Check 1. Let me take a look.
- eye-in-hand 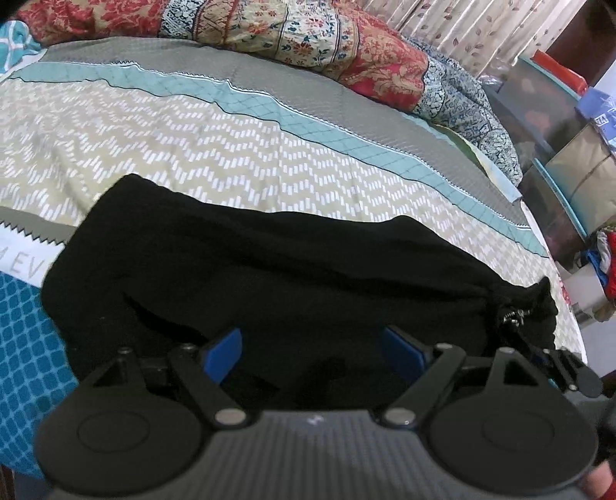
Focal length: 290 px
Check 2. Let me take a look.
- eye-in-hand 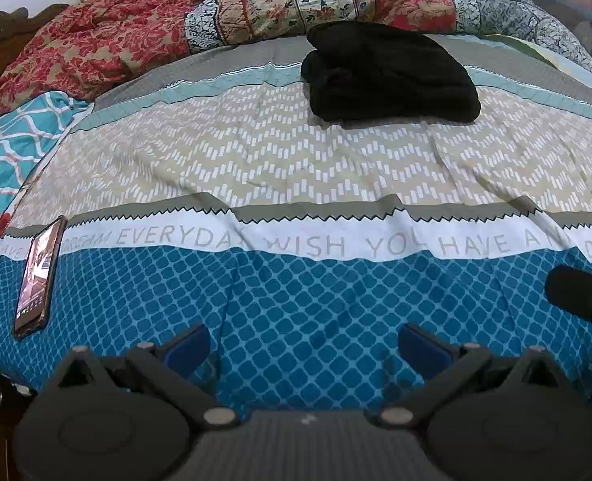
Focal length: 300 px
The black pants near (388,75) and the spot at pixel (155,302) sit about 0.314 m from each other.
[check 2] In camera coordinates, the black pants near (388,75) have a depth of 0.282 m.
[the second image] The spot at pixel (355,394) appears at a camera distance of 0.153 m.
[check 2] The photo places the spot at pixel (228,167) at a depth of 0.296 m.
